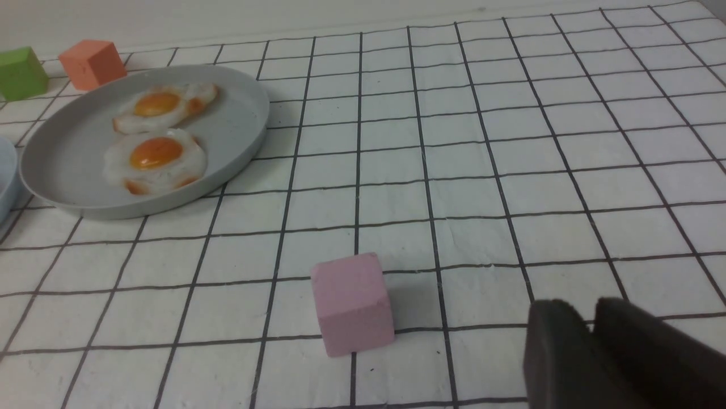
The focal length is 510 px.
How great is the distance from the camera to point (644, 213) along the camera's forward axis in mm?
318

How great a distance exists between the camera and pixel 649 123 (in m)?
0.384

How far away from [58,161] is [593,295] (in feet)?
1.295

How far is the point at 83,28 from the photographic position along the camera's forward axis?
21.48 inches

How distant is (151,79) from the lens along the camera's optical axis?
0.471 m

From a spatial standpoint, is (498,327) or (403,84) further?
(403,84)

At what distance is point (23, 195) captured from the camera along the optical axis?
1.256ft

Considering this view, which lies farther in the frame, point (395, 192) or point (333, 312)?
point (395, 192)

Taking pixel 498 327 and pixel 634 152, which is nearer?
pixel 498 327

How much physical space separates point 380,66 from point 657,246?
0.289m

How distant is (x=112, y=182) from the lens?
1.246 feet

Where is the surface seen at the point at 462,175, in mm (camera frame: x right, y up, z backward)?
(62, 27, -359)

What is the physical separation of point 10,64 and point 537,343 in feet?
1.808

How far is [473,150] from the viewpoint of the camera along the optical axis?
37.8cm

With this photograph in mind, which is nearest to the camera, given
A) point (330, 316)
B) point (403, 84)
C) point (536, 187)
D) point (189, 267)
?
point (330, 316)

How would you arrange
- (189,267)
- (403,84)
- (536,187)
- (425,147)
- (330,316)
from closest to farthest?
(330,316) < (189,267) < (536,187) < (425,147) < (403,84)

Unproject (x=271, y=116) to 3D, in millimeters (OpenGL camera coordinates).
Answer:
(-86, 82, -435)

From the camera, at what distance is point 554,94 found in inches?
16.67

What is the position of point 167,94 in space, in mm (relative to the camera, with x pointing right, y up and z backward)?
(-180, 105, -451)

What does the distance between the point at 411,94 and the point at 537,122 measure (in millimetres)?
109

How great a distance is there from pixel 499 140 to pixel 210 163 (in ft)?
0.717

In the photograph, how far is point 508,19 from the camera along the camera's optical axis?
20.92 inches

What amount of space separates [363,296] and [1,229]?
281 mm
